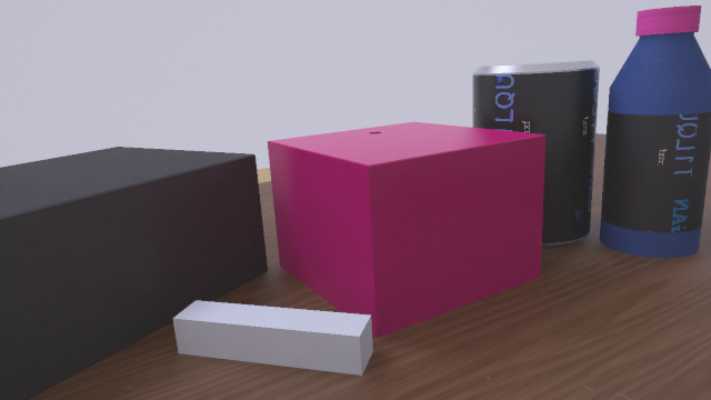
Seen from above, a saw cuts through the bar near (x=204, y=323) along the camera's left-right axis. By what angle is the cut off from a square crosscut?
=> 73 deg
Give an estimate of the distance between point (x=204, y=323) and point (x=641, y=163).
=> 0.24 m
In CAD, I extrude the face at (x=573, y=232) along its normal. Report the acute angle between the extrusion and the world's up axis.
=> 90 deg
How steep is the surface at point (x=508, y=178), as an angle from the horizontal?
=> 90 deg
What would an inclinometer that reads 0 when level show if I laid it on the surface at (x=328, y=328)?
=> 2 deg
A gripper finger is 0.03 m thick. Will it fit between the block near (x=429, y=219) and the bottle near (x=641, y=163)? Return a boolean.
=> True
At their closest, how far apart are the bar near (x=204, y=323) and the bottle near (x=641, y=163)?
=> 0.18 m
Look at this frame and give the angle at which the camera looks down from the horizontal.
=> 15 deg
